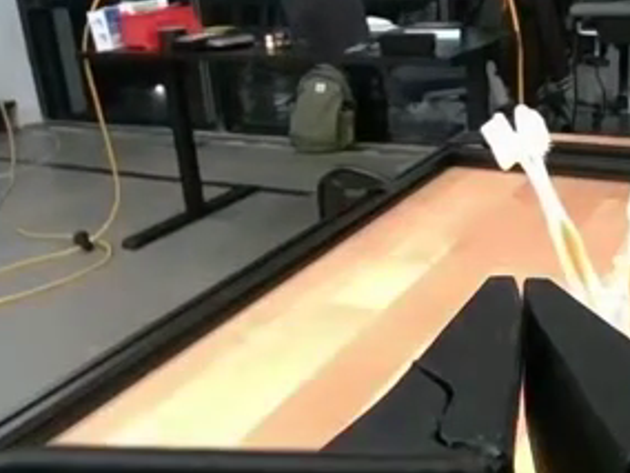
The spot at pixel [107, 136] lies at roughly 466.6 centimeters from the camera.
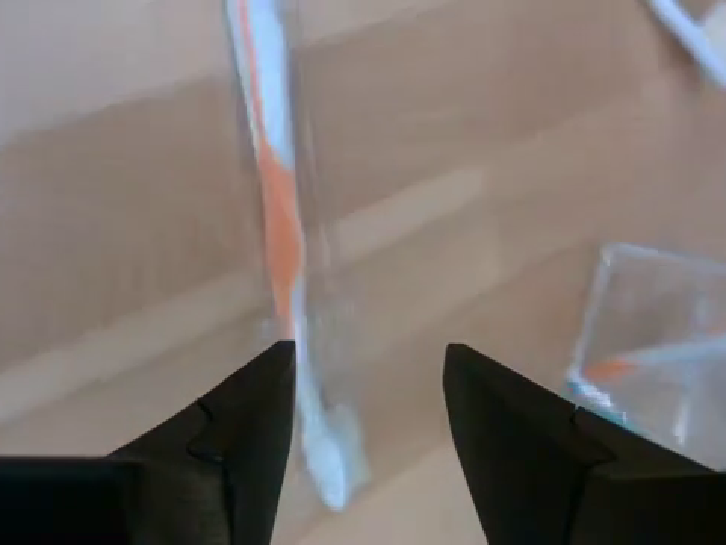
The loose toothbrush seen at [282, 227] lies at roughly 13.3 centimeters from the camera.
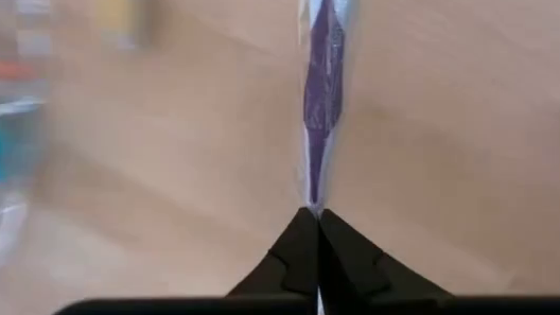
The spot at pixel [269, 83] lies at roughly 16.8 centimeters from the camera.
